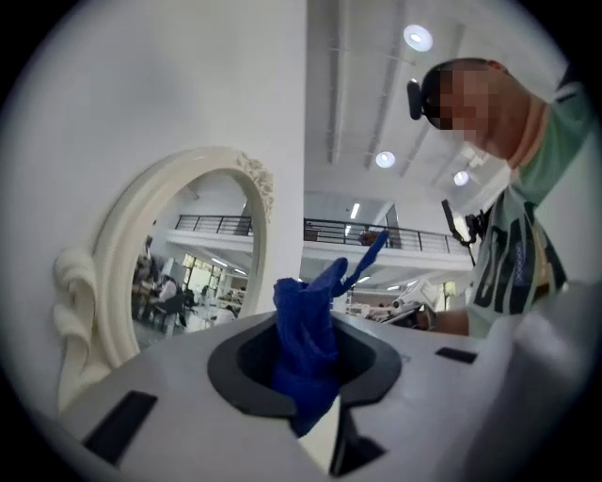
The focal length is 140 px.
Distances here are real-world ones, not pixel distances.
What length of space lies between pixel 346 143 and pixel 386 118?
55.29 inches

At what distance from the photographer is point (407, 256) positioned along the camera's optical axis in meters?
3.308

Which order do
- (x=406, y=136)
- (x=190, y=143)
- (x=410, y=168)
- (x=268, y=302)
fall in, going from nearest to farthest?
1. (x=190, y=143)
2. (x=268, y=302)
3. (x=406, y=136)
4. (x=410, y=168)

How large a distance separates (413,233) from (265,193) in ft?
15.795

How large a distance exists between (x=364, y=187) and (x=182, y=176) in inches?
201.52

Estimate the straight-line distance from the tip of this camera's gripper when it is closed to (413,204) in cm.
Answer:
563.6

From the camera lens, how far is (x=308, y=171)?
4.755 meters

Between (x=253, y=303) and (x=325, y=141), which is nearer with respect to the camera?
(x=253, y=303)

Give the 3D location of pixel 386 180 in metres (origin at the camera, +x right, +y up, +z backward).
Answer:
(3.002, 2.121, -4.334)

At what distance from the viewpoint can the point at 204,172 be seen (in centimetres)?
21.3

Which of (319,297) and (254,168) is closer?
(319,297)

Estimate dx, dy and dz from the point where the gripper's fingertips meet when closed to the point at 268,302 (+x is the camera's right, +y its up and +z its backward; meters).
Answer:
(-0.159, -0.242, -0.529)

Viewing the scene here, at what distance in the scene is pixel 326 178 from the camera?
4.633 m

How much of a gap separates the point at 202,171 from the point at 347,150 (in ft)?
16.651

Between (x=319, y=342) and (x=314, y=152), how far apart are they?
527.2 centimetres

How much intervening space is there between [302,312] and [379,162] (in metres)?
4.153

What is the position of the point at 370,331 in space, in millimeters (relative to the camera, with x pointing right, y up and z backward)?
(39, -51, -68)

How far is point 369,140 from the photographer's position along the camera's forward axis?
3.600 m

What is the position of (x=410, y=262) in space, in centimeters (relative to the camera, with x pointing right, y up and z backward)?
(297.5, -58.0, -326.9)

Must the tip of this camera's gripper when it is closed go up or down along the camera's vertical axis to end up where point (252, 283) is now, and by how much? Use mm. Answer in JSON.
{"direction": "down", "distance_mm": 118}

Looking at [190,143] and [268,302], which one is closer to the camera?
[190,143]

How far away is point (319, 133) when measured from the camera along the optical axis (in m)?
3.735

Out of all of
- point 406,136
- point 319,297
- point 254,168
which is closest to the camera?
point 319,297

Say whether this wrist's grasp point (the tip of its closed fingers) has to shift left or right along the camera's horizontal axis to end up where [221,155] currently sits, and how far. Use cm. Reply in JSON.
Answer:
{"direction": "left", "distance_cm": 16.8}

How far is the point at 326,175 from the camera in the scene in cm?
464.3

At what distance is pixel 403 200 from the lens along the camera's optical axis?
162.02 inches

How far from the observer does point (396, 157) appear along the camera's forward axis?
12.114ft
